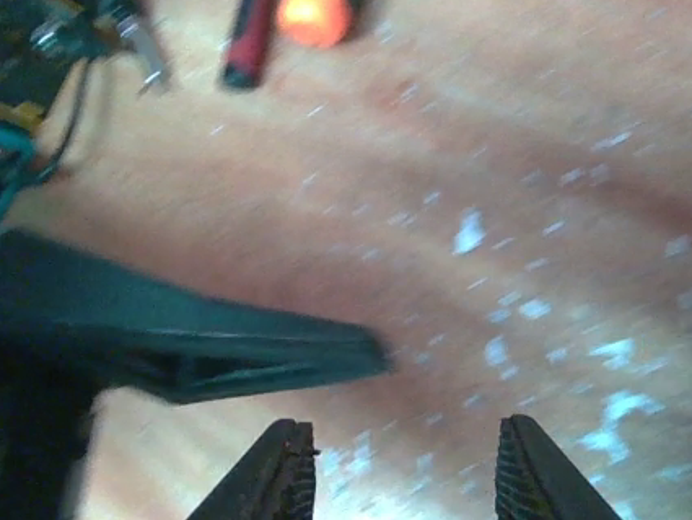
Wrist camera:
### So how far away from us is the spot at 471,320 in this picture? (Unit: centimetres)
The spot at 471,320 has a depth from the camera of 26.0 centimetres.

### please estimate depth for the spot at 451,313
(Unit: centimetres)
Measured from the camera, the spot at 451,313 is 26.5 centimetres away.

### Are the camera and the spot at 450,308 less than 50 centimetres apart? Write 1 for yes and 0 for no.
1

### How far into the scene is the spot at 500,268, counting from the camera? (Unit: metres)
The spot at 500,268 is at a depth of 0.259 metres.

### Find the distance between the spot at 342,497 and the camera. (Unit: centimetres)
The distance between the lens and the spot at 342,497 is 27.2 centimetres.

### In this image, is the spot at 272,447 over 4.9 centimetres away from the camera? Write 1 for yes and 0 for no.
1

